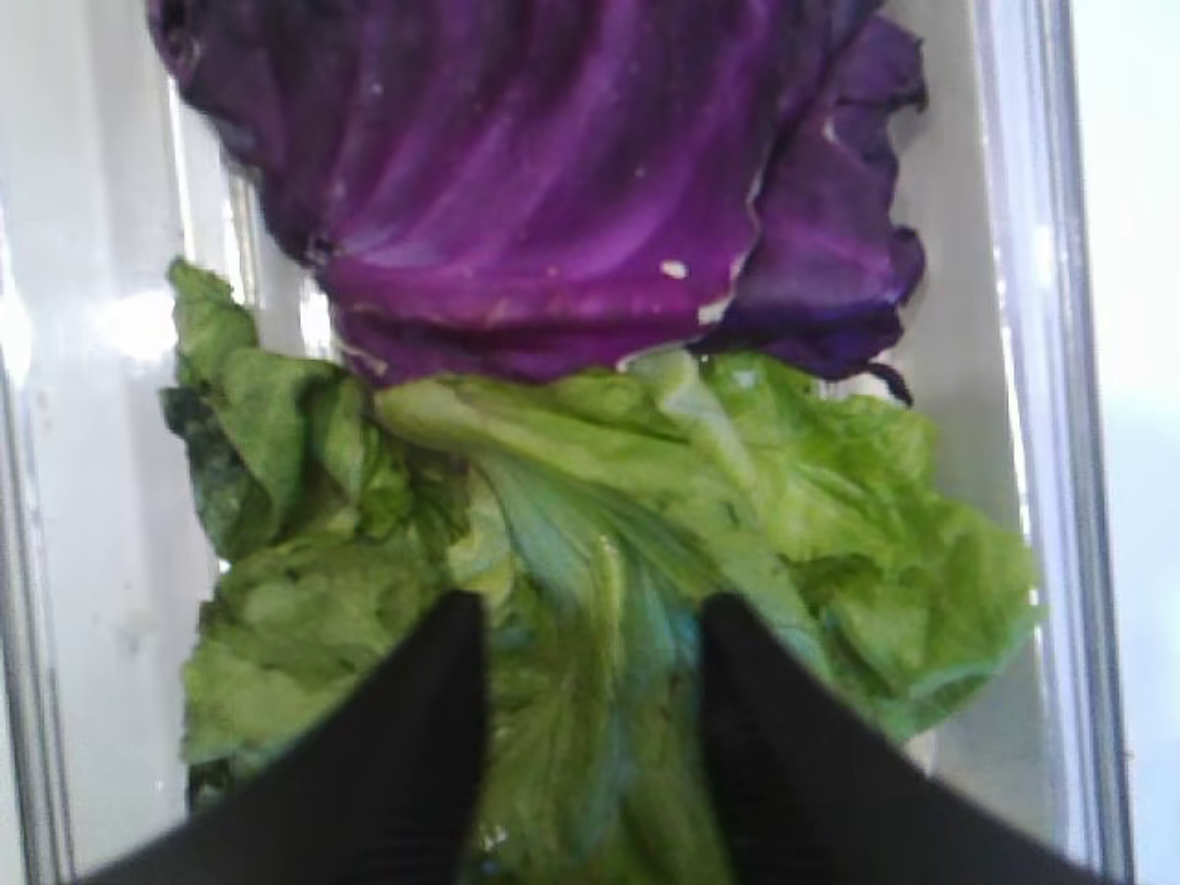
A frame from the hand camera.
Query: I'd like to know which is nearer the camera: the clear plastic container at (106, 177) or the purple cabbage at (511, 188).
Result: the purple cabbage
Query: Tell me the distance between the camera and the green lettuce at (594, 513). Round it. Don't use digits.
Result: four inches
